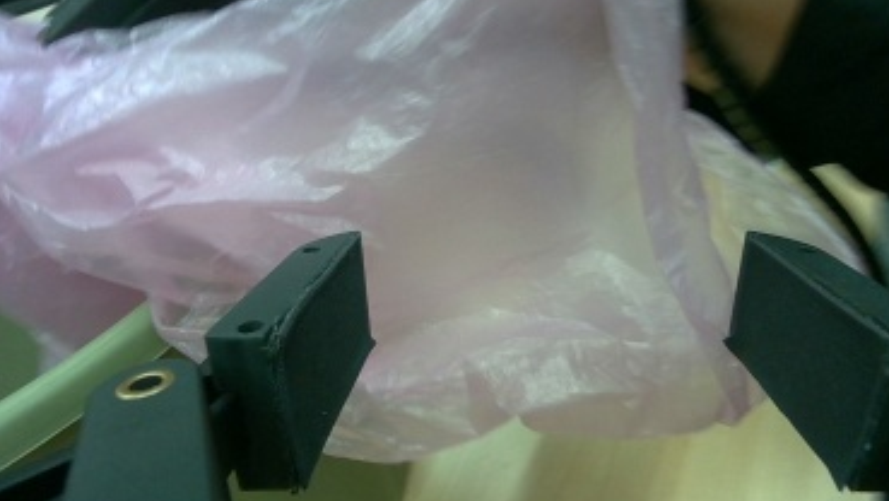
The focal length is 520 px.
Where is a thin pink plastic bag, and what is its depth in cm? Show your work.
Pixel: (432, 107)
Edges: (42, 246), (771, 176)
Size in the image = sqrt((771 - 42)^2 + (246 - 176)^2) = 732 px
True size: about 20.0 cm
Depth = focal length * true size / size in the image = 520 * 20.0 / 732 = 14.2 cm
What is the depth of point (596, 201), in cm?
15.3
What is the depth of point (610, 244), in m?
0.148
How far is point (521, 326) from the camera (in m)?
0.131
